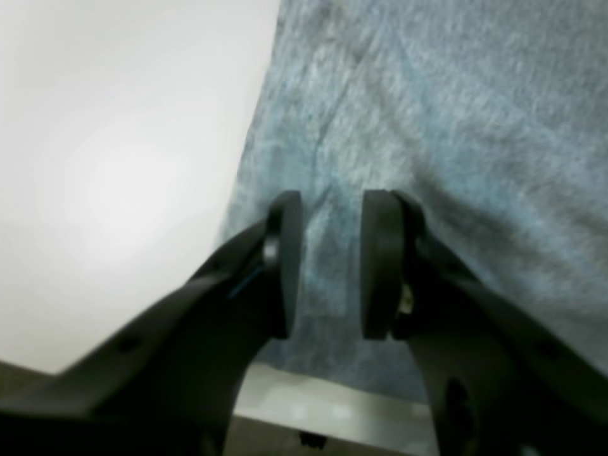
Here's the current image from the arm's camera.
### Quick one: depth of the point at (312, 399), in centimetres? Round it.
18 centimetres, roughly.

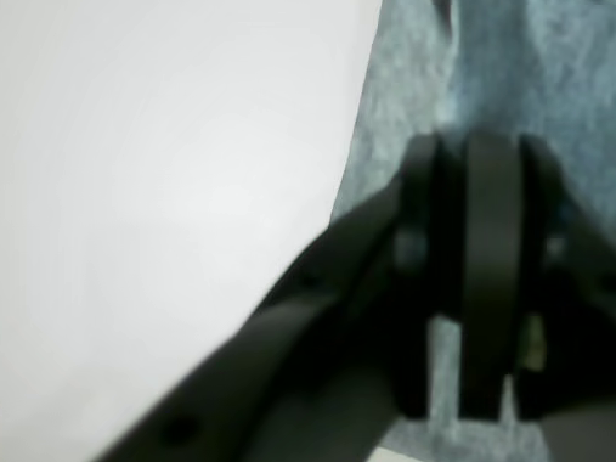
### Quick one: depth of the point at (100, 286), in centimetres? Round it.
21 centimetres, roughly.

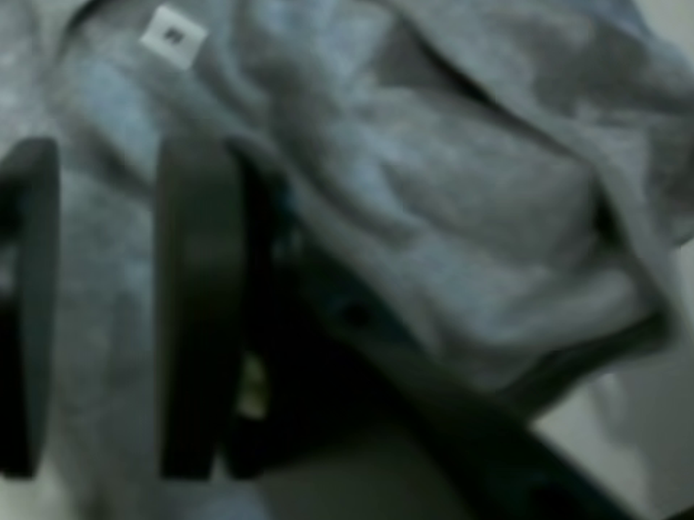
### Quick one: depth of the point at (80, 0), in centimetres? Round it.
18 centimetres, roughly.

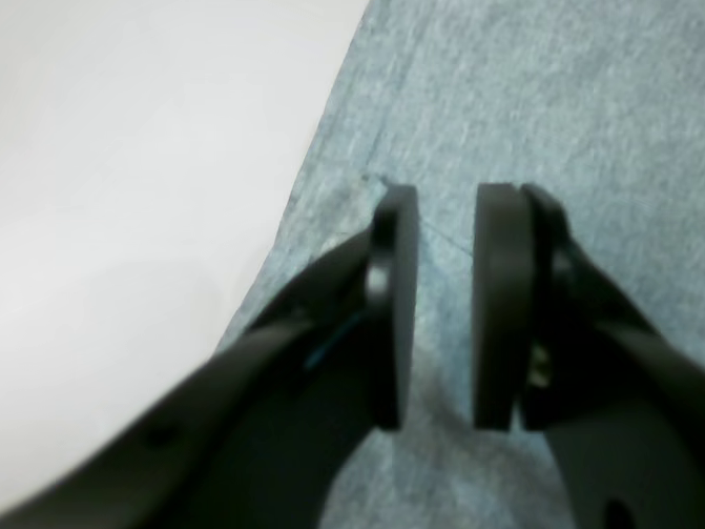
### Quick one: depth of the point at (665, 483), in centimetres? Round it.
6 centimetres, roughly.

